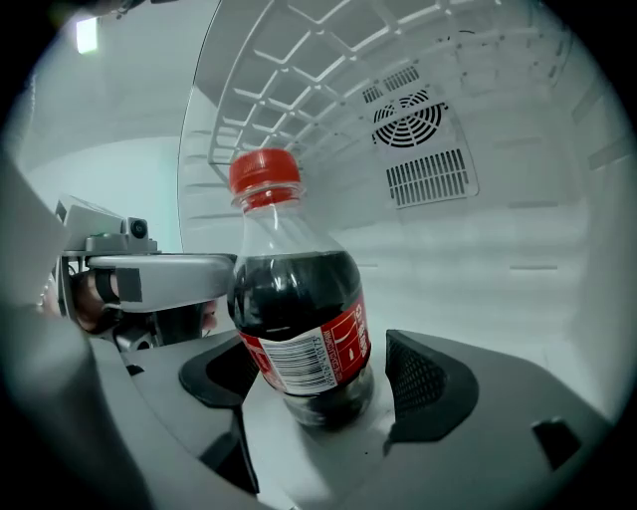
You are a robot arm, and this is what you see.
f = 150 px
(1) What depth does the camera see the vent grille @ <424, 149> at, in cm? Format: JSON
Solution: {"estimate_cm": 12.3}
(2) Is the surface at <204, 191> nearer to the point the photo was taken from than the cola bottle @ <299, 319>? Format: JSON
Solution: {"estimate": false}
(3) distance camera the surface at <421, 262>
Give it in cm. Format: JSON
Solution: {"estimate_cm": 15.7}
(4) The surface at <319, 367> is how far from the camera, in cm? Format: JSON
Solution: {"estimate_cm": 6.2}
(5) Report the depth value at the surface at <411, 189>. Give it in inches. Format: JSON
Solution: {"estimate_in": 5.8}
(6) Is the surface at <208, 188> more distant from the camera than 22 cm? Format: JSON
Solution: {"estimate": false}
